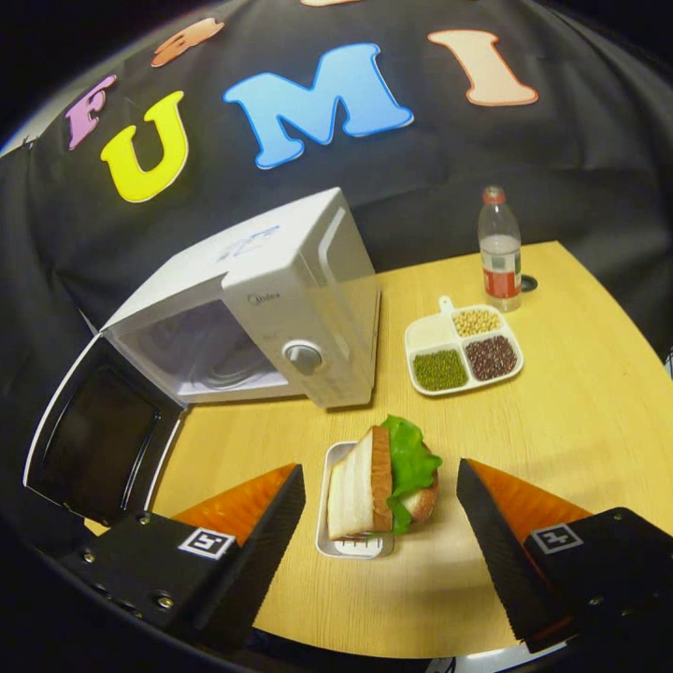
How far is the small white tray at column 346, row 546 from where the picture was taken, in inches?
9 inches

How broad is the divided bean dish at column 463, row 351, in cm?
16 centimetres

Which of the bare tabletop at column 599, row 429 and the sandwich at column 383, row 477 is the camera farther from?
the bare tabletop

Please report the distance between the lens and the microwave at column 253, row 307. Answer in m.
0.26 metres

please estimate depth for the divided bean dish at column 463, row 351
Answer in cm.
39 centimetres

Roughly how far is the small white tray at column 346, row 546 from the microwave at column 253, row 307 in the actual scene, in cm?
29 centimetres

